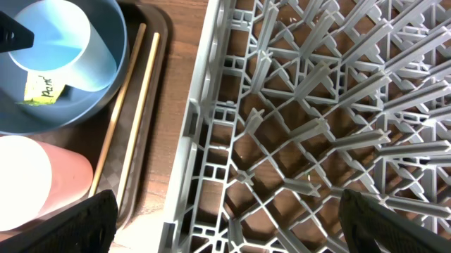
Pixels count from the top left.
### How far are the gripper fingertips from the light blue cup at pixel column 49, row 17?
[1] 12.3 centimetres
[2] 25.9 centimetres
2

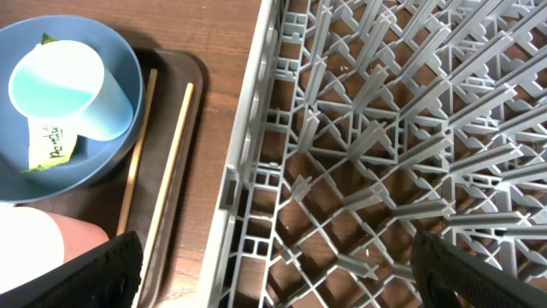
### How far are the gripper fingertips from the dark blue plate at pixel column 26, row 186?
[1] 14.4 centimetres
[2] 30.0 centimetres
2

